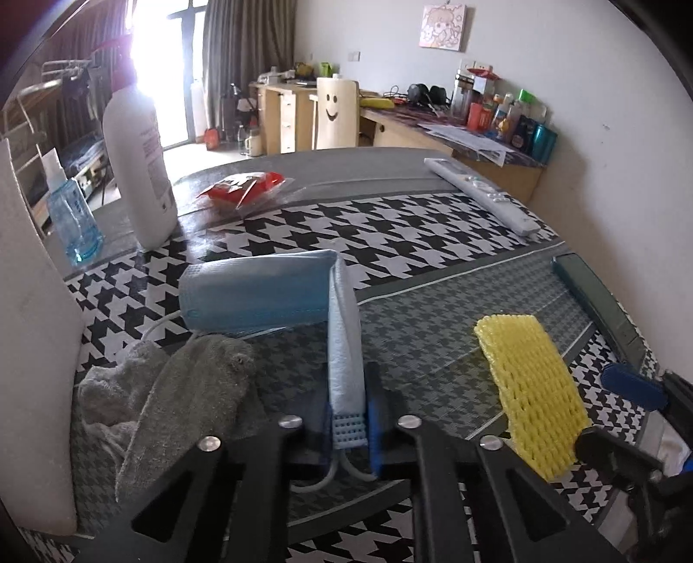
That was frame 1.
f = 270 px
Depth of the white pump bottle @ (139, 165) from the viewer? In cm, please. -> 13.5
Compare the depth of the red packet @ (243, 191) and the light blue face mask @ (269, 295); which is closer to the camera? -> light blue face mask
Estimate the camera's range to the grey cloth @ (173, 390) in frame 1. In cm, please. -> 9.3
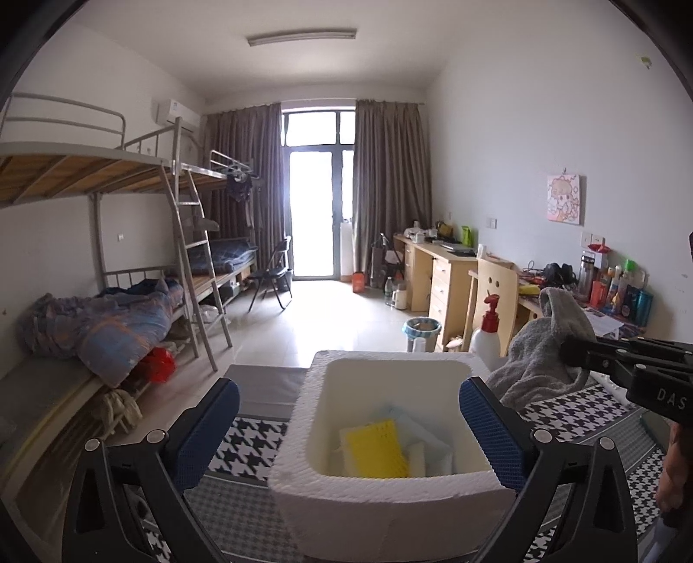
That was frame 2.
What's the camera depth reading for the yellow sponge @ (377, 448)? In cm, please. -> 23.2
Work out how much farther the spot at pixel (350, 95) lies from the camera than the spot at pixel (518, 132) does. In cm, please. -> 161.8
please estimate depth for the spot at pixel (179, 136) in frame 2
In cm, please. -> 135.6
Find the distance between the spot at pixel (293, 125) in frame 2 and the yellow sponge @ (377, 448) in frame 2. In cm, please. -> 424.7
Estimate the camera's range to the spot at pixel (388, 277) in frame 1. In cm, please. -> 19.1
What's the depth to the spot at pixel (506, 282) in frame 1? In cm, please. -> 20.5
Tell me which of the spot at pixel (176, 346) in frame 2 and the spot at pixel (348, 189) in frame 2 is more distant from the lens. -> spot at pixel (348, 189) in frame 2
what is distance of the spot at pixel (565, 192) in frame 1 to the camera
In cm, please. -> 68.3
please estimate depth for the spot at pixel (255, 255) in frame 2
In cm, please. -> 351.5
